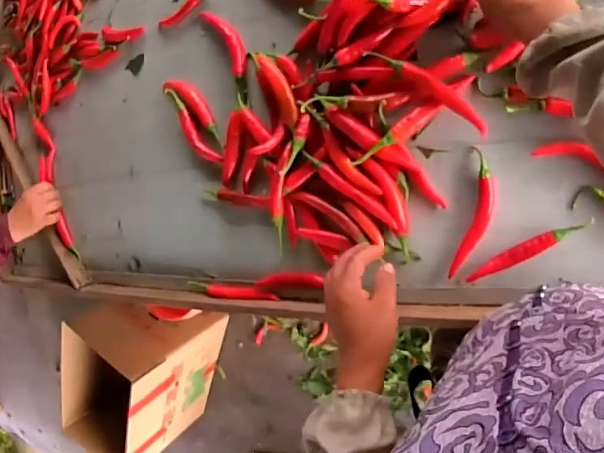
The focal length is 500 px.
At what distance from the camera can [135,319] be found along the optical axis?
154.6 centimetres

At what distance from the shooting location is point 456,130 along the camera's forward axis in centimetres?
55.0

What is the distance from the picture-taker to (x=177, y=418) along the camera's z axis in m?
1.676

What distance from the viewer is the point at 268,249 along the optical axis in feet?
2.354

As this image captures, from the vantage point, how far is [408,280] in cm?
61.1

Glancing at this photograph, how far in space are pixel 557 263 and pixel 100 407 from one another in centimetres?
156.8

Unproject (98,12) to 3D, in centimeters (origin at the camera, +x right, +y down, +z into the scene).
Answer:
(-42.2, -40.2, 85.6)

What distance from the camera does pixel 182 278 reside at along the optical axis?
0.814m

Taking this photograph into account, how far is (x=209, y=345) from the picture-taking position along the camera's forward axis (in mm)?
1663

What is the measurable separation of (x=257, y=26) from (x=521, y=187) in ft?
1.374

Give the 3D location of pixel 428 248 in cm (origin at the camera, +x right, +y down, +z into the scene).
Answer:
(15.2, 2.7, 58.9)

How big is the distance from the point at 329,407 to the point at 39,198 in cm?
77.0

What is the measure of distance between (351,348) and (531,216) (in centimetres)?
25.4

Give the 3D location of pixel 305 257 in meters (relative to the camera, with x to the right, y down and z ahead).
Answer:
(0.004, 0.041, 0.681)

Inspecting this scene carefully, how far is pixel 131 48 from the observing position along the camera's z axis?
0.803 m

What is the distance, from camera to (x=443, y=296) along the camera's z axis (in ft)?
1.949
